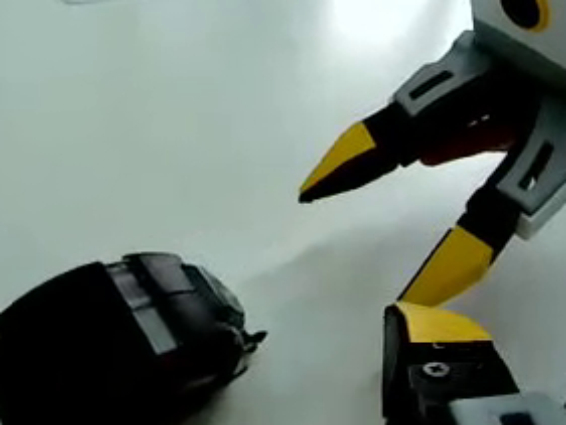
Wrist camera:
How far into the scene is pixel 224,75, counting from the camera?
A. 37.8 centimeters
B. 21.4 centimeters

A

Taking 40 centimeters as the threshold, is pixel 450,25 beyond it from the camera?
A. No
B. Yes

B

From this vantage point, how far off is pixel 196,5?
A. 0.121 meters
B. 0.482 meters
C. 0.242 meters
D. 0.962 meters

B

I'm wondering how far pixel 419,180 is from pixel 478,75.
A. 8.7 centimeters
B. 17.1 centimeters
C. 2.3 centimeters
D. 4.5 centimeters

B

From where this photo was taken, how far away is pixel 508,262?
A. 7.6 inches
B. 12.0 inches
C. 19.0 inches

B

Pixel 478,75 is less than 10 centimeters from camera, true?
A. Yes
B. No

B

